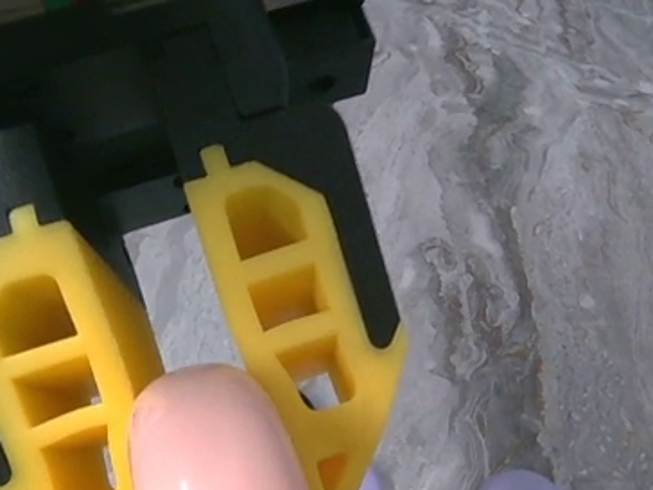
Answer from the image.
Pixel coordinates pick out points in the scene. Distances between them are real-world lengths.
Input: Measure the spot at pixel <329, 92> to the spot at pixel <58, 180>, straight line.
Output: approximately 59 millimeters
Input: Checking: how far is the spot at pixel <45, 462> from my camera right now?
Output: approximately 100 millimeters
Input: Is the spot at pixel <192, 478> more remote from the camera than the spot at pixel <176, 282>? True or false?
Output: false
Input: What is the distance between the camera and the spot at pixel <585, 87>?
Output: approximately 569 millimeters
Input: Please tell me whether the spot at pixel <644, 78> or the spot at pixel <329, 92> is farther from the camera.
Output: the spot at pixel <644, 78>
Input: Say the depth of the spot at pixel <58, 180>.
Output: approximately 106 millimeters
